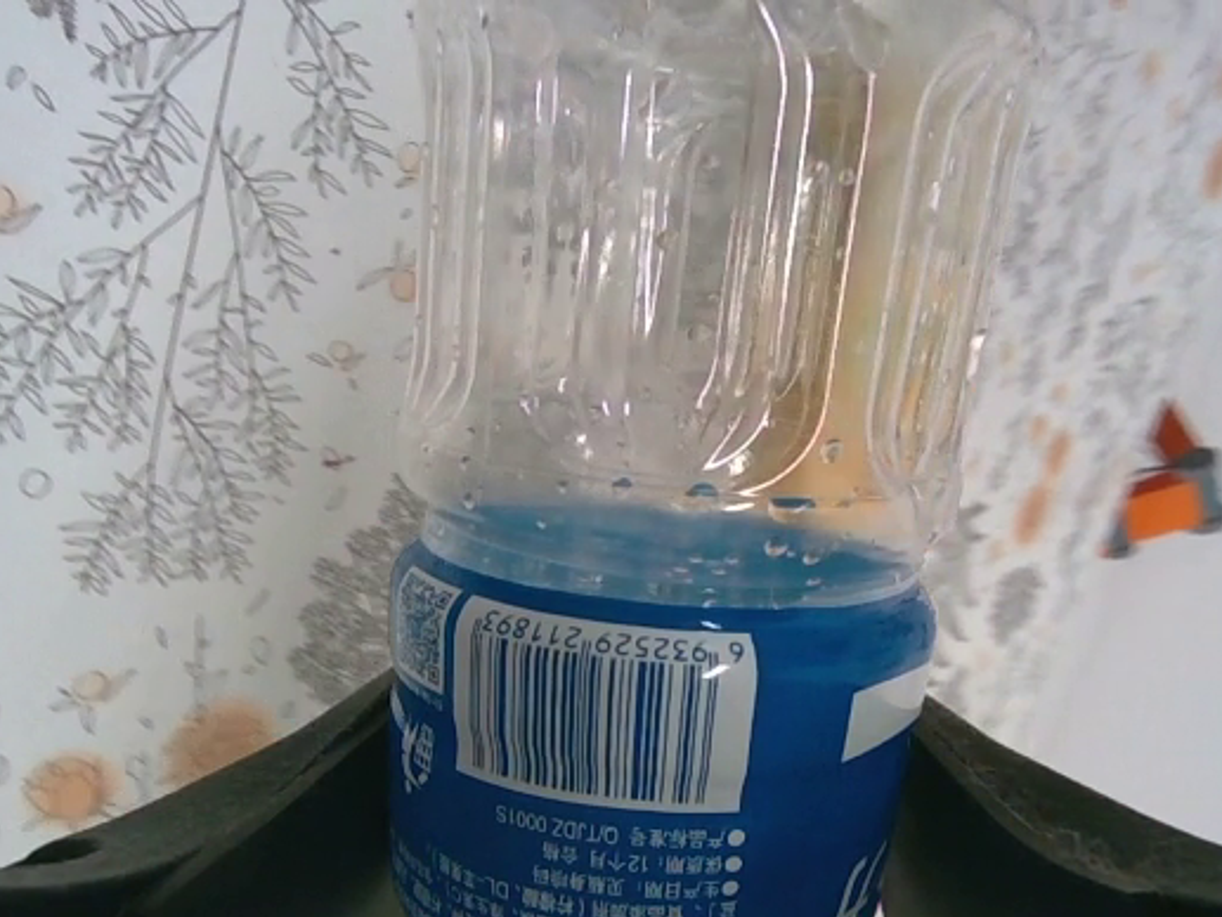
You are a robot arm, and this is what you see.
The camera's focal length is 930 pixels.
Query: Using top-left origin pixel coordinates, which of the blue-labelled bottle near (x=615, y=863) or the barcode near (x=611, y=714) has the minimum vertical coordinate? Return JSON.
Result: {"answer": "the barcode"}
Query: If detections are sorted by top-left-origin y in ascending order, which comes first, the blue-labelled bottle near (x=615, y=863) or the barcode? Return JSON.
Result: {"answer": "the barcode"}
